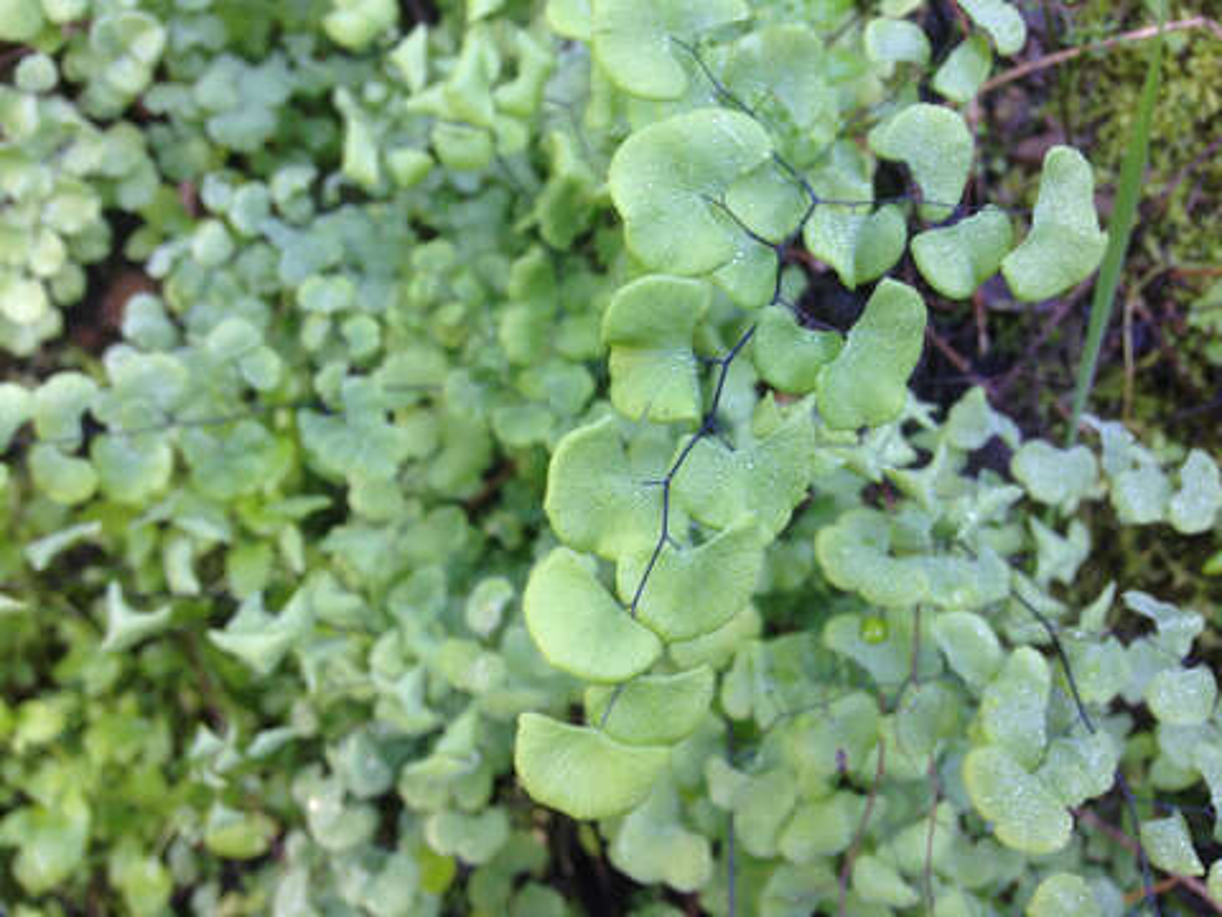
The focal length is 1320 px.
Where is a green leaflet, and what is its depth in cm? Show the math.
Location: (683, 187)
Opposite edges: (650, 266), (719, 110)
Apparent span = sqrt((719 - 650)^2 + (266 - 110)^2) = 171 px
Real span: about 1.6 cm
Distance from the camera = focal length * real span / apparent span = 1320 * 1.6 / 171 = 12.4 cm
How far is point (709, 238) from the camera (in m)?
0.125
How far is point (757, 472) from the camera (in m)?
0.125
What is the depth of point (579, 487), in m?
0.122
